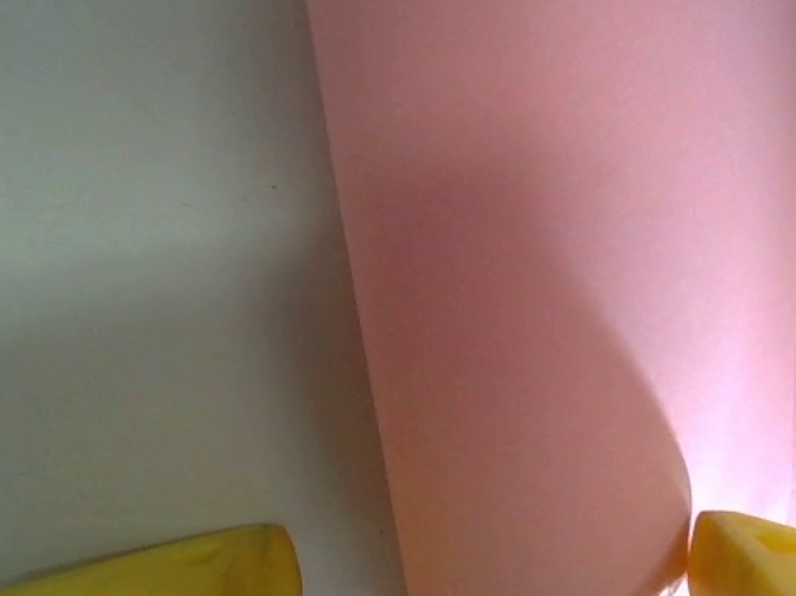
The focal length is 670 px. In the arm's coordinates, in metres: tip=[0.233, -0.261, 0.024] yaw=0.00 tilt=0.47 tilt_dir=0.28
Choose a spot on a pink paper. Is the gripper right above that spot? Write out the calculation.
Pink paper: at (592, 97)
Spot straight below the gripper: (468, 529)
Gap right in the image ≈ 0.018 m
Gap up in the image ≈ 0.060 m
Image right, in the arm's axes = (cos(yaw), sin(yaw)) = (cos(0.00), sin(0.00)) = (1.000, 0.000)
Image up, in the arm's axes = (-sin(yaw), cos(yaw)) = (0.000, 1.000)
Move = gap right × image right + gap up × image up = 0.018 × (1.000, 0.000) + 0.060 × (0.000, 1.000) = (0.018, 0.060) m
New position = tip + move = (0.233, -0.261) + (0.018, 0.060) = (0.251, -0.201) m
Length of the move = √(0.018² + 0.060²) = 0.063 m
Lined up (within 0.02 m)? 0.063 ≥ 0.02, so no
